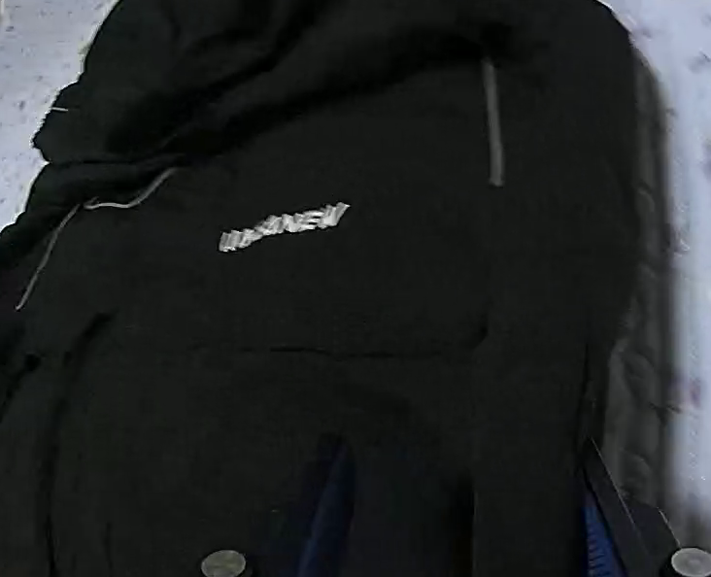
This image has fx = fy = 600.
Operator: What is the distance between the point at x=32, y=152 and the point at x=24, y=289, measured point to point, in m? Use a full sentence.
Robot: The straight-line distance between the point at x=32, y=152 and the point at x=24, y=289 is 0.362m.
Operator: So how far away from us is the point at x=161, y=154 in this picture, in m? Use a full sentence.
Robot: The point at x=161, y=154 has a depth from the camera of 0.366m.
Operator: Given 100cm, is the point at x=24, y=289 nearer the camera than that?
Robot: Yes.
